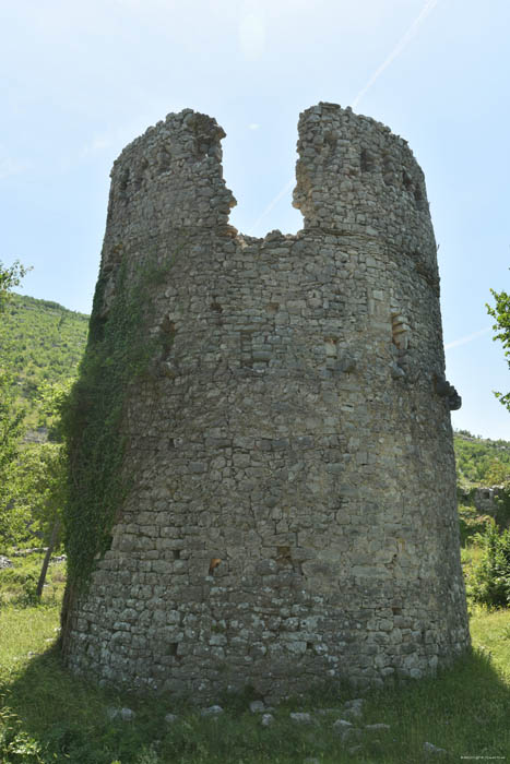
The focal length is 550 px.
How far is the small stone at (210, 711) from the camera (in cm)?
705.5
